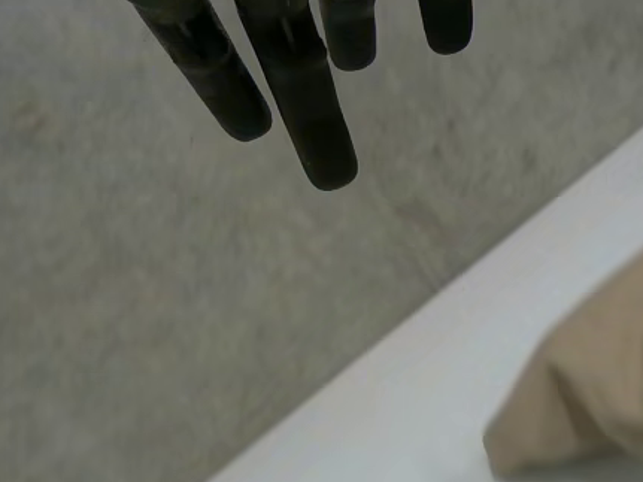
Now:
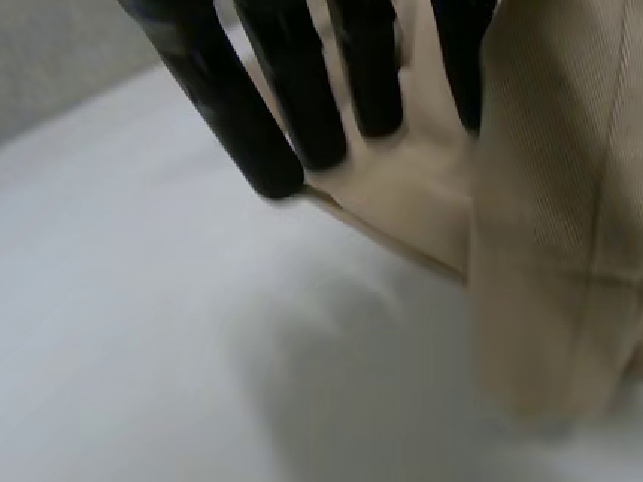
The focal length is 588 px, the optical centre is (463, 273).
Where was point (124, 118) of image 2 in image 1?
[381, 381]
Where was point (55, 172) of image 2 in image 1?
[340, 436]
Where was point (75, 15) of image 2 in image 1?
[338, 305]
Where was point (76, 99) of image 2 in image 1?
[339, 367]
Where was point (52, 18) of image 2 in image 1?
[324, 311]
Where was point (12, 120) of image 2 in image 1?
[297, 392]
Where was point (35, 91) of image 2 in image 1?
[312, 367]
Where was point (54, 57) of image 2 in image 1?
[325, 339]
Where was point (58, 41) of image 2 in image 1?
[328, 326]
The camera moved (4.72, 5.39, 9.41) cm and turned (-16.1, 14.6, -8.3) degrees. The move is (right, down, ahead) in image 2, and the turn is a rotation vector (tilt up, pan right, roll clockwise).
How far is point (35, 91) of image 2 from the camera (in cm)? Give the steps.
Same point in image 1: (312, 367)
Lens distortion: too large to triangulate
Depth by eye ≈ 55.3 cm
